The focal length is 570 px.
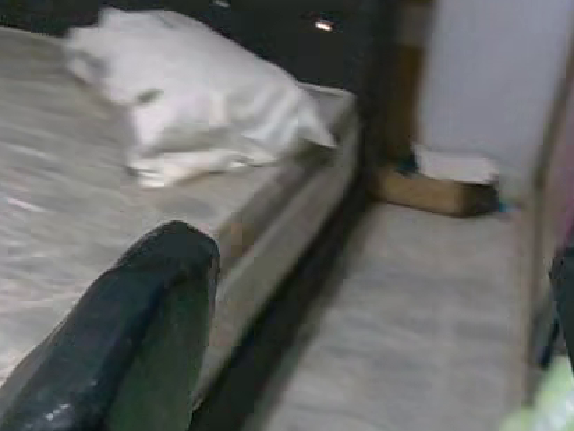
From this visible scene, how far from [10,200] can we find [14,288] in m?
0.23

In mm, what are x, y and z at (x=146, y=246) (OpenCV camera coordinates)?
(-21, 5, 87)

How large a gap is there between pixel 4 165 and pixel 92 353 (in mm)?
1006

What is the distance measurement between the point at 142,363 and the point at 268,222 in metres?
0.85

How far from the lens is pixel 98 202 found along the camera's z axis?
2.849ft

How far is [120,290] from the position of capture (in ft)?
0.24

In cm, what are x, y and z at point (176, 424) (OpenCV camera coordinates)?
(-1.6, 3.0, 8.2)

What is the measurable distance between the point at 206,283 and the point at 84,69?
1.26 meters

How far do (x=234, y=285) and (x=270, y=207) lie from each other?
15.9cm

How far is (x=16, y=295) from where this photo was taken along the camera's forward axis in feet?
2.23

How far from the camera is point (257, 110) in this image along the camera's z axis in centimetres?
97.7

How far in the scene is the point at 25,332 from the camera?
0.63 metres

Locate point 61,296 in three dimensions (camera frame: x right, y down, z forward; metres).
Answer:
(-0.257, 0.094, 0.678)

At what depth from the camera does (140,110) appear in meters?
0.95

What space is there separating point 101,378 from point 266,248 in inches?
32.81

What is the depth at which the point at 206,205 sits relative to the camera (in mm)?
866

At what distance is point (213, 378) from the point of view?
2.716ft

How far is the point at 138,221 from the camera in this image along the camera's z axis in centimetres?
82.8

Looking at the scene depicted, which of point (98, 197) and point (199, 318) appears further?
point (98, 197)
